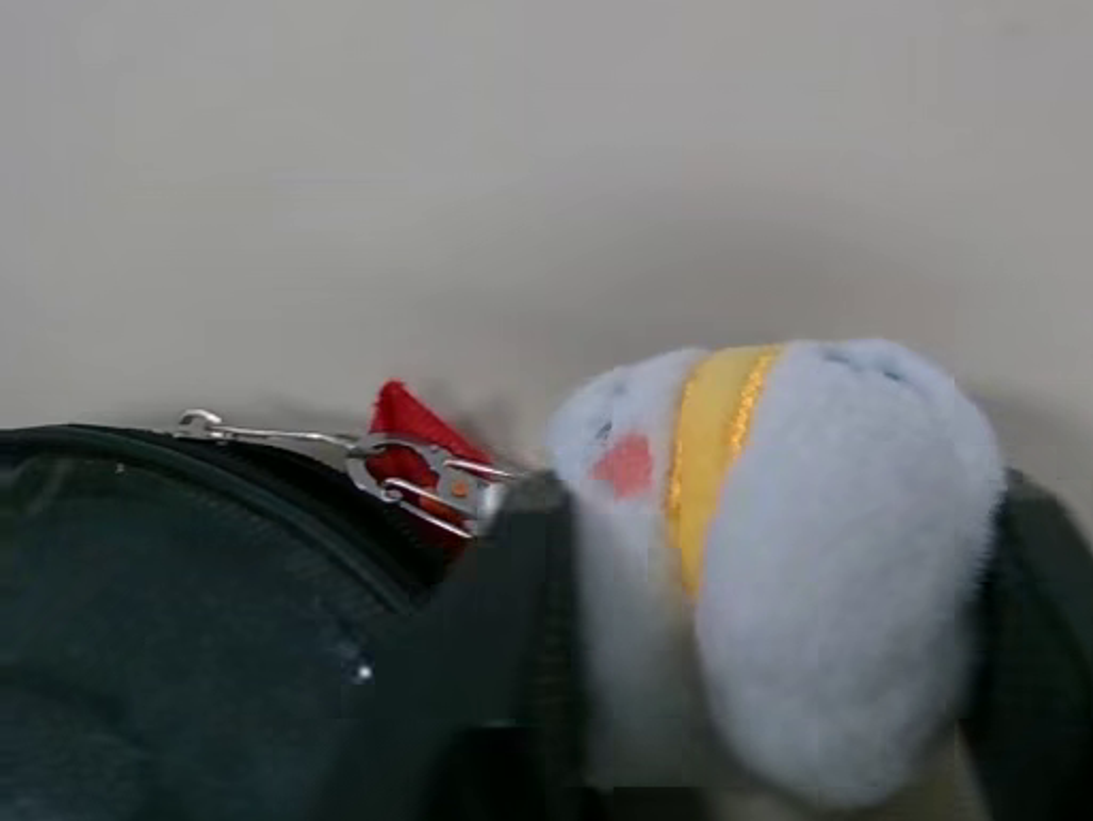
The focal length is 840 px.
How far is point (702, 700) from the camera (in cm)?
8.0
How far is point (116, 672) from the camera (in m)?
0.122
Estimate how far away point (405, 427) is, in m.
0.133
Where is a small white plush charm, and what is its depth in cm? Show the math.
Pixel: (789, 502)
Endpoints: (776, 346), (776, 785)
Size in pixels = 785 - 346 = 439 px
Real size ≈ 4.2 cm
Depth = focal length · real size / size in pixels = 840 · 4.2 / 439 = 8.0 cm
